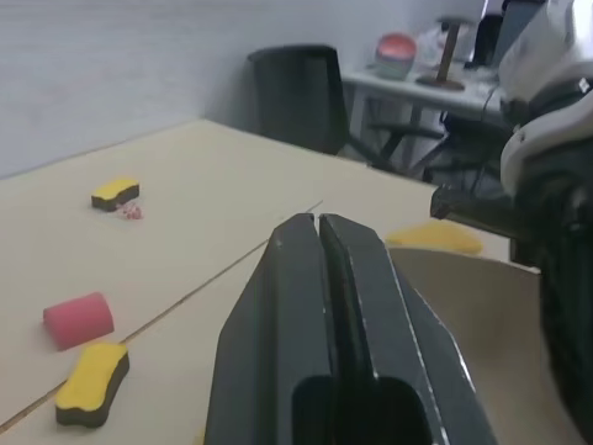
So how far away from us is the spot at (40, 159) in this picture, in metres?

0.668

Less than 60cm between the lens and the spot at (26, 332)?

yes

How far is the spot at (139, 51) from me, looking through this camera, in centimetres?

76.6

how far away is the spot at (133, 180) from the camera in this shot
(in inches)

24.5

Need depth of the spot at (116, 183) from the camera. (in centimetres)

61.2

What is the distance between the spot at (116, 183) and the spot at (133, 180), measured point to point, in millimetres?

22

